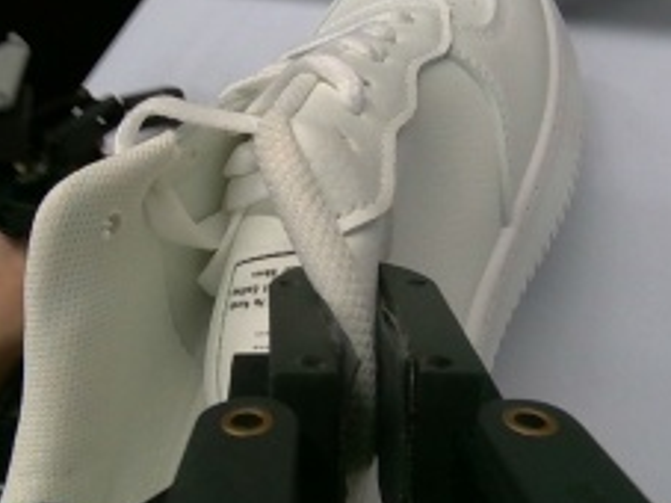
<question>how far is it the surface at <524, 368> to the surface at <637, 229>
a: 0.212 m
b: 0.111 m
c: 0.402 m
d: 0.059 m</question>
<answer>d</answer>
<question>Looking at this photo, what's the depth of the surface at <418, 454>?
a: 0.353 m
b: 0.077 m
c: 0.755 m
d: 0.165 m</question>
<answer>b</answer>
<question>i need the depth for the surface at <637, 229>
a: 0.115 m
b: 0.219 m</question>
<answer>b</answer>
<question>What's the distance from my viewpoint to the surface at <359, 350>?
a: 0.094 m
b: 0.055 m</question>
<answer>a</answer>
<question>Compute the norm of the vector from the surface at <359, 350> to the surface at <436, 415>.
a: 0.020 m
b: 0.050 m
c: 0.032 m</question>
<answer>a</answer>
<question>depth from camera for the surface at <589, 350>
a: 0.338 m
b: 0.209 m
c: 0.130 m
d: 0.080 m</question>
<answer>b</answer>
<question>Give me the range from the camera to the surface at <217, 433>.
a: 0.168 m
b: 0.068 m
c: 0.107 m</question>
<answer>b</answer>
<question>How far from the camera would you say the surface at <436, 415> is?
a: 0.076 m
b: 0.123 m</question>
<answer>a</answer>
